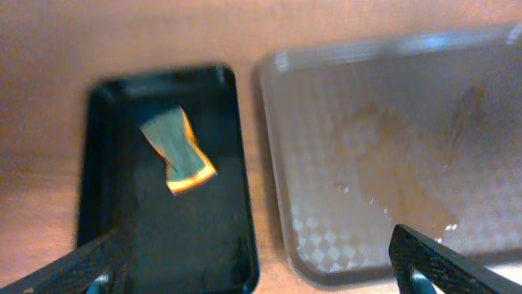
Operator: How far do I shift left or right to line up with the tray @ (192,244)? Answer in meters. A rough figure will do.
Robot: Roughly 0.08 m to the left for the tray @ (192,244).
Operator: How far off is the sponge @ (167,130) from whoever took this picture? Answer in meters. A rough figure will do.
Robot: I'd estimate 0.32 m.
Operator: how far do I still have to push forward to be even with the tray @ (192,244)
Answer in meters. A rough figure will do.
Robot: 0.15 m along the approach axis.
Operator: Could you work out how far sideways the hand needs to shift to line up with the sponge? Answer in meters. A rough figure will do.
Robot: Looks like 0.11 m to the left.
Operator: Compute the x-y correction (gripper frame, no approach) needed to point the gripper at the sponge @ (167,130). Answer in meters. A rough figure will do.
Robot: To center the sponge @ (167,130) on the tool axis, the gripper moves 0.11 m to the left and 0.05 m down.
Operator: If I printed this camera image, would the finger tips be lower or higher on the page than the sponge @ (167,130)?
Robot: The finger tips are lower in the camera image.
